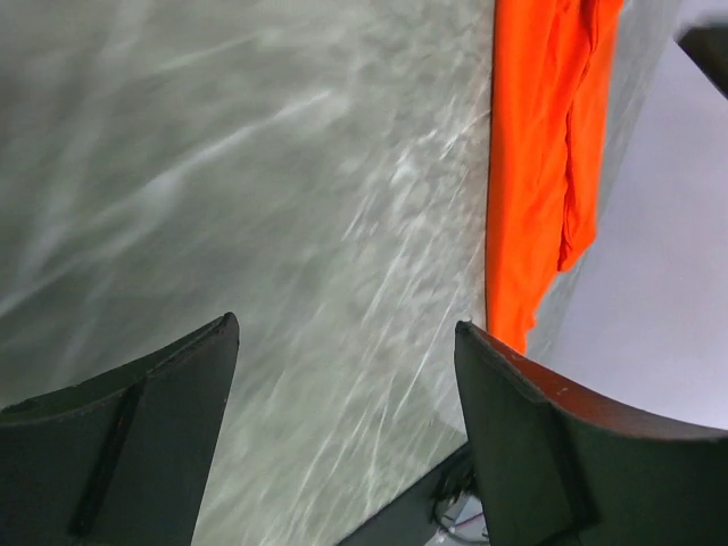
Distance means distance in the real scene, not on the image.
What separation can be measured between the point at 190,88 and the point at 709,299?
0.755 meters

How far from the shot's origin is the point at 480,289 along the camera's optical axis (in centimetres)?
39.6

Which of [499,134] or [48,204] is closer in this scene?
[48,204]

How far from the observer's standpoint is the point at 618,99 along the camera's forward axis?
0.539 metres

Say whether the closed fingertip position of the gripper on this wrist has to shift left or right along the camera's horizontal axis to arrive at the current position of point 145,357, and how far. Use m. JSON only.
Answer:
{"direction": "left", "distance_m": 0.046}

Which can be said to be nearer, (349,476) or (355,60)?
(355,60)

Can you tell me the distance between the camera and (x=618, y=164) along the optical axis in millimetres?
661

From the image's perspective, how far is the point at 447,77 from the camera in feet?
0.808

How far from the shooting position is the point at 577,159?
0.453 meters

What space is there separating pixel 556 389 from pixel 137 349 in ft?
0.447

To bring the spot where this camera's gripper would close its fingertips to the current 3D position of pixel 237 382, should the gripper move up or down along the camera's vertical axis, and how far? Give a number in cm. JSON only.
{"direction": "down", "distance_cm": 3.1}

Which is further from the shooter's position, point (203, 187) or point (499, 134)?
point (499, 134)

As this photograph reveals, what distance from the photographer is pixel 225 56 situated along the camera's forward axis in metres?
0.146

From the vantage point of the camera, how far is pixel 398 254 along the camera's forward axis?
10.66 inches

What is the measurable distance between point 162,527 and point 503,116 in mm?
296

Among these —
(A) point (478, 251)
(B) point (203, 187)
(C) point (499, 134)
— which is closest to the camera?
(B) point (203, 187)

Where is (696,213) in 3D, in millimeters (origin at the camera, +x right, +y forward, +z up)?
(489, 644, 92)

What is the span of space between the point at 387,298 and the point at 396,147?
93 millimetres

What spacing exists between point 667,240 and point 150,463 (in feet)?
2.535

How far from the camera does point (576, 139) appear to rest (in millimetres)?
432

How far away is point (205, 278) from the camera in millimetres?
170

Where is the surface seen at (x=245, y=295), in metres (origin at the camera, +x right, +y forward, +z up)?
(-0.050, 0.189, -0.008)

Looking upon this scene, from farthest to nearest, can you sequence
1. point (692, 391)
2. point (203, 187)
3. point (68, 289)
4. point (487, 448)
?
point (692, 391), point (203, 187), point (68, 289), point (487, 448)

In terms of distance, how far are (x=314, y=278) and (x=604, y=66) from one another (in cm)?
38.1

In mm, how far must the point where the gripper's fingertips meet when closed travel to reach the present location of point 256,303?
61

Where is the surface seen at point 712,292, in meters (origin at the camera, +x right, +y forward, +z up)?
(0.508, 0.638, -0.025)

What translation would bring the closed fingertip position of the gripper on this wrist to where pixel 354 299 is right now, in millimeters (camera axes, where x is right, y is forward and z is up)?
(1, 101, 4)
